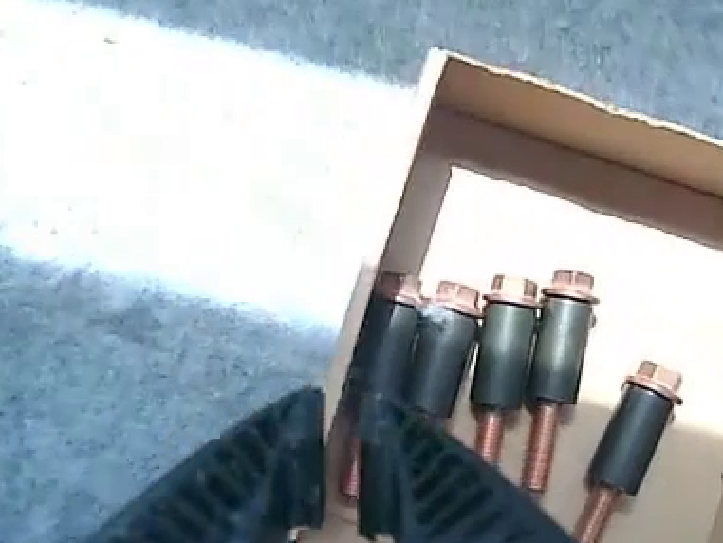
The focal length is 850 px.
Report the depth value at the cardboard box @ 629,130. Answer: Roughly 10.7 inches.
In terms of distance to the camera, which is greater: the spot at 551,179 or the spot at 465,517? Answer: I think the spot at 551,179.
depth of the spot at 107,354 Answer: 11.5 inches from the camera.
At what distance from the camera does the spot at 699,226 appear? Answer: Maybe 12.1 inches.
What's the camera's distance to the spot at 684,205? Answer: Close to 12.1 inches.
